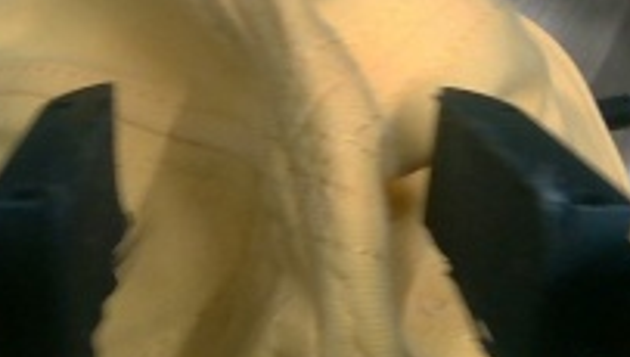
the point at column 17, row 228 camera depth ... 0.07 m
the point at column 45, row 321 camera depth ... 0.08 m
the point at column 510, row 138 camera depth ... 0.09 m
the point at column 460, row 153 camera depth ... 0.10 m
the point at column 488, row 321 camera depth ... 0.09 m
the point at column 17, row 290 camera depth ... 0.07 m
